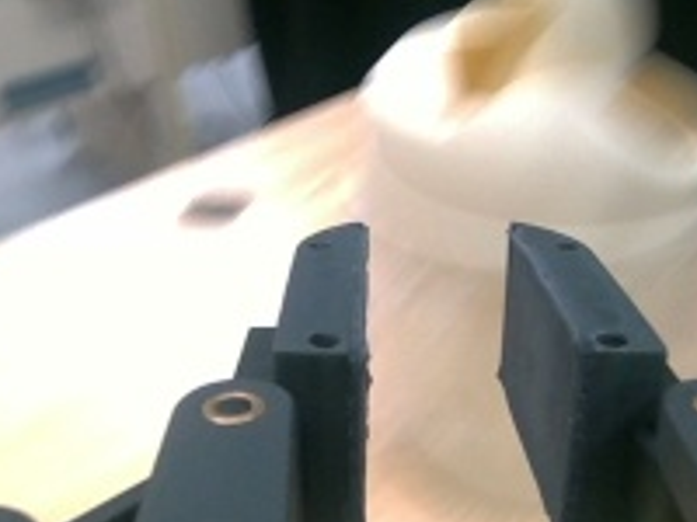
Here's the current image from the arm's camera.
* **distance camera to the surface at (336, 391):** 74 mm.
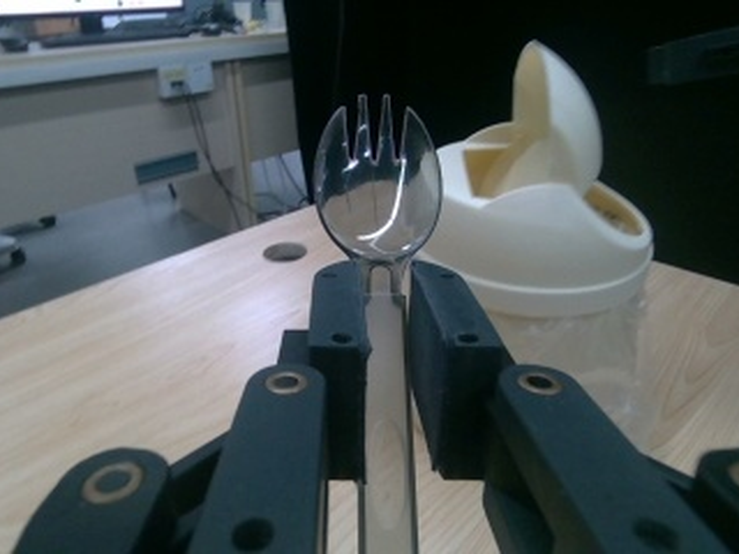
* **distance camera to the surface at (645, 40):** 872 mm.
